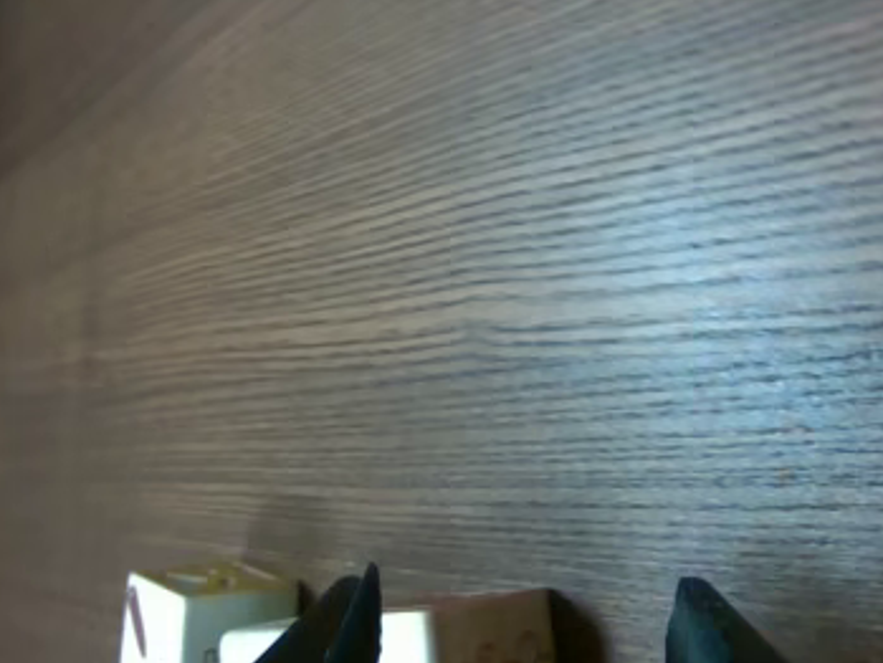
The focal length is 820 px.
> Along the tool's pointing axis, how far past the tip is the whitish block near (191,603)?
approximately 0.062 m
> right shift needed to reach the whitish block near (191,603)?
no
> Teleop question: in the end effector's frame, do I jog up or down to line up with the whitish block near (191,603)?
down
